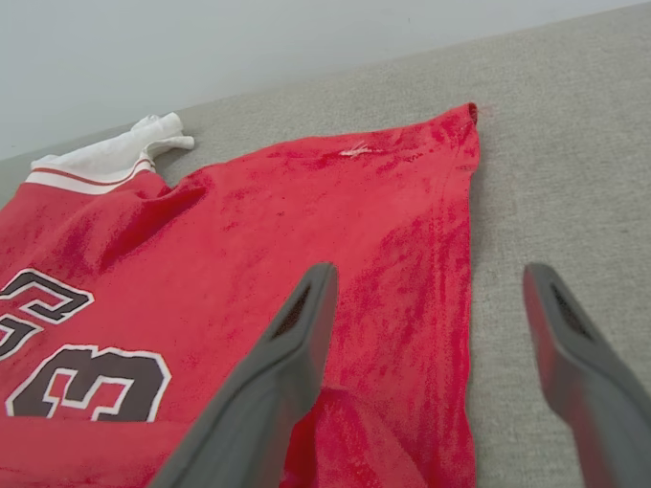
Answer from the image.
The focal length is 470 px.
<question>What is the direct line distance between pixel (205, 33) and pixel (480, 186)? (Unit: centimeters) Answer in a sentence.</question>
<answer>The distance from pixel (205, 33) to pixel (480, 186) is 51.2 cm.</answer>
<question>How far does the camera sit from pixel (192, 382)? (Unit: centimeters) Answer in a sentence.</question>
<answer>Pixel (192, 382) has a depth from the camera of 21.7 cm.</answer>
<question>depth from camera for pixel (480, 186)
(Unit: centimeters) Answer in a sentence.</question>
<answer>Measured from the camera, pixel (480, 186) is 23.2 cm away.</answer>
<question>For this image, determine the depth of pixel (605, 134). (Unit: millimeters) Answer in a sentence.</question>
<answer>Pixel (605, 134) sits 223 mm from the camera.</answer>
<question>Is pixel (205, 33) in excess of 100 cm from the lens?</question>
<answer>no</answer>
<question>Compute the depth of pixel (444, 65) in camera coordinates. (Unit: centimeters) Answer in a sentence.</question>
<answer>Measured from the camera, pixel (444, 65) is 35.6 cm away.</answer>
